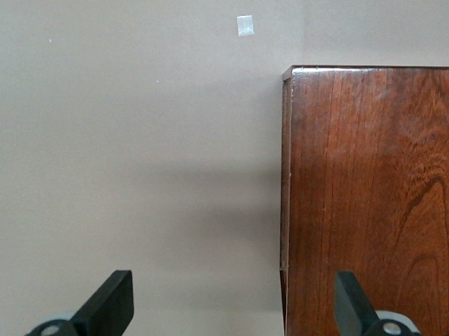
remaining TCP advance to the box at x=409, y=209 = 0.202 m
the pale square at x=245, y=26 forward separation from the gripper tips along the tool axis = 0.391 m
lateral correction for the box at x=409, y=209 = Right
